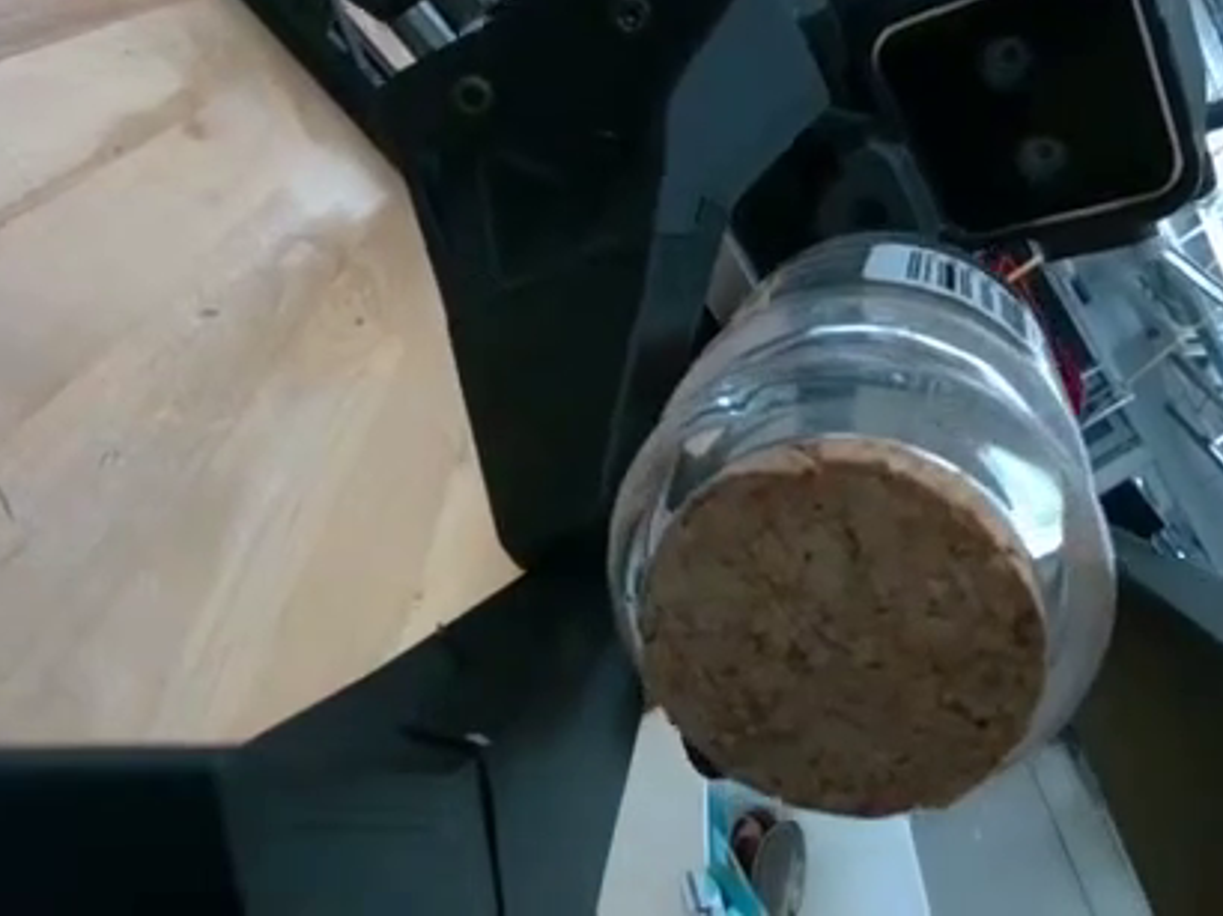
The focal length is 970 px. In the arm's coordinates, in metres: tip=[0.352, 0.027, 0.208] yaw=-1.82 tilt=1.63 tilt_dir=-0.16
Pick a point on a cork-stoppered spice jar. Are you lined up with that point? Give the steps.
Cork-stoppered spice jar: at (860, 574)
Where the gripper would land if lowered straight down: below the image
Error right in the image: about -0.013 m
Error up in the image: about -0.035 m, ignoring height (the point only appears above the landing spot because of the viewpoint)
Image right, in the arm's axes = (cos(yaw), sin(yaw)) = (cos(-1.82), sin(-1.82)) = (-0.247, -0.969)
Image up, in the arm's axes = (-sin(yaw), cos(yaw)) = (0.969, -0.247)
Move = error right * image right + error up * image up = -0.013 * (-0.247, -0.969) + (-0.035) * (0.969, -0.247) = (-0.031, 0.021) m
New position = tip + move = (0.352, 0.027) + (-0.031, 0.021) = (0.321, 0.048) m
Length of the move = sqrt((-0.031)^2 + 0.021^2) = 0.037 m
Lined up (within 0.02 m)? 0.037 >= 0.02, so no
